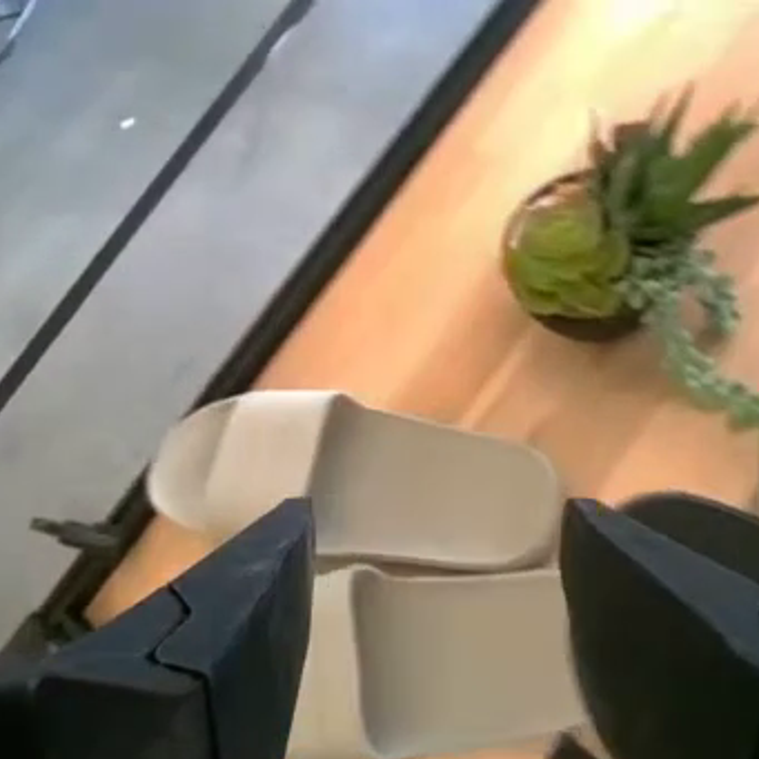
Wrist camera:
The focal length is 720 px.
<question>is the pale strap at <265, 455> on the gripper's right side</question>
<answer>no</answer>
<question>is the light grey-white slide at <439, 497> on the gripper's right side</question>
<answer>yes</answer>
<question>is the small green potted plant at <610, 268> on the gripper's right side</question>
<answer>yes</answer>
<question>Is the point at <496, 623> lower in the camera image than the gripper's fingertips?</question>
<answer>Yes.</answer>
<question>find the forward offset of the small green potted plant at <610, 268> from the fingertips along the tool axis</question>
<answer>It's 28.5 centimeters.</answer>
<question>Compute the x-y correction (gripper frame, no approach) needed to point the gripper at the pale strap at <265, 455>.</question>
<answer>In the gripper's frame, pointing the fingers straight at the pale strap at <265, 455> calls for a shift of 6.3 centimeters to the left and 11.7 centimeters down.</answer>
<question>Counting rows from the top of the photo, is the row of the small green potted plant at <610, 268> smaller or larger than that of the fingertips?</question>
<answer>The row number is smaller for the small green potted plant at <610, 268>.</answer>
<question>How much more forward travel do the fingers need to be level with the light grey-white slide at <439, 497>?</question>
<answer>Roughly 28.3 centimeters.</answer>
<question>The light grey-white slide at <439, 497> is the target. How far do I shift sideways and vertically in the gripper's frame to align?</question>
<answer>Go 3.9 centimeters to the right and 13.8 centimeters down.</answer>
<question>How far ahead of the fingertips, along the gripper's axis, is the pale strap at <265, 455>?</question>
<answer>Close to 29.6 centimeters.</answer>
